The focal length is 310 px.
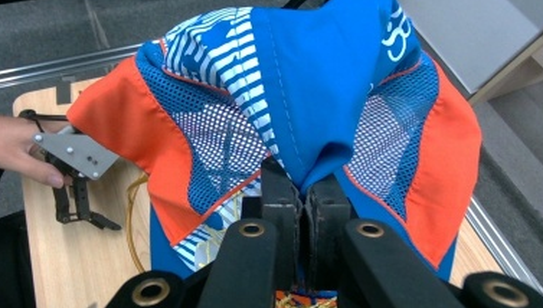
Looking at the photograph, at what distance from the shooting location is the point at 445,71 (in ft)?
4.785

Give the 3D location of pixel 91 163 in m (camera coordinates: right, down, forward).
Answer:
(-0.190, 0.010, 0.324)

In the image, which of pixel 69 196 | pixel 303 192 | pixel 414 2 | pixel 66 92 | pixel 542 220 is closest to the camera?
pixel 303 192

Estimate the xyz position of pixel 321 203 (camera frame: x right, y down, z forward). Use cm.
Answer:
(1.2, 1.2, 7.8)

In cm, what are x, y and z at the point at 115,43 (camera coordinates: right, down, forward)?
(-65.6, -46.4, 130.5)

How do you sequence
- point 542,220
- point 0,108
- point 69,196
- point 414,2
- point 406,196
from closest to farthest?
point 406,196, point 69,196, point 0,108, point 542,220, point 414,2

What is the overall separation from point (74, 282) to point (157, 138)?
34.7cm

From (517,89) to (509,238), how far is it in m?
0.808

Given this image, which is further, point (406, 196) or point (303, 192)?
point (406, 196)

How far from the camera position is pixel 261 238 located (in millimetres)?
67

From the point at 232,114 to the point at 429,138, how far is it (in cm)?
8.3

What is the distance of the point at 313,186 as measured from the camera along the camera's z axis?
0.087 meters

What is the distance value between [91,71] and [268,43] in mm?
1380

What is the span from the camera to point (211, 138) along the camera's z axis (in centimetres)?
12.1

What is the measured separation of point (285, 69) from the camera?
9.3cm

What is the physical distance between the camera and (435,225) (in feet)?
0.426

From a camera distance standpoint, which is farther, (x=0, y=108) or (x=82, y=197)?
(x=0, y=108)

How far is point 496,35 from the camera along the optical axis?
1.233 meters

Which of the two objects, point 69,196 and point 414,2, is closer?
point 69,196

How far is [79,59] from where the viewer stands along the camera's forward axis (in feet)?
4.008

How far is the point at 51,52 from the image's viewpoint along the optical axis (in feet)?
4.054

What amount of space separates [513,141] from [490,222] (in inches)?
19.35

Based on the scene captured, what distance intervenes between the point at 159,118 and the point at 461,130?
0.126 m
